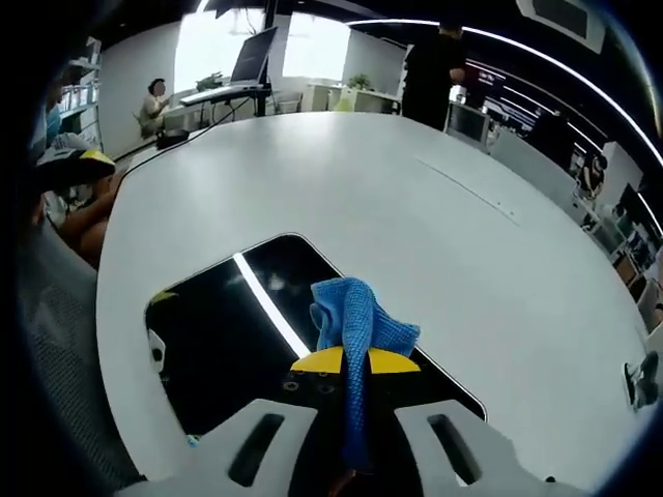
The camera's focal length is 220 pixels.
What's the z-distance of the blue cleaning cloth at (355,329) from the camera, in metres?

It's about 0.109 m away.

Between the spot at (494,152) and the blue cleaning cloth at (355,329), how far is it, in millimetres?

About 1049 mm, straight-line.

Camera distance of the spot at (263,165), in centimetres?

Roughly 30.3 cm.

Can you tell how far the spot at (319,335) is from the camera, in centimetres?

Maybe 12.9 cm.

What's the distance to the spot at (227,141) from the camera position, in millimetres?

Estimated at 384 mm.

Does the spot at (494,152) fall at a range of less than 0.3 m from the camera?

no

